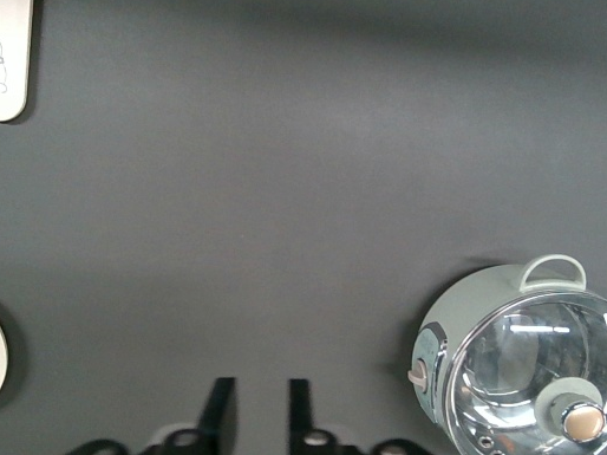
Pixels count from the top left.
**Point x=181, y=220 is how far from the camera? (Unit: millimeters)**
about 603 millimeters

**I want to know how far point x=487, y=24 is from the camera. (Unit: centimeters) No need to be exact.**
about 58 centimeters

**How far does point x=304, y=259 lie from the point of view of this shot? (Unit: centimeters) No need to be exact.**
about 62 centimeters

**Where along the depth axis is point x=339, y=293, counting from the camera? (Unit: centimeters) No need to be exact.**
about 62 centimeters

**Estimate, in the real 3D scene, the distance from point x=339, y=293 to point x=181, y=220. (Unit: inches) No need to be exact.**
about 9 inches

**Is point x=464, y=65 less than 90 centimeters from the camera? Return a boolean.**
true

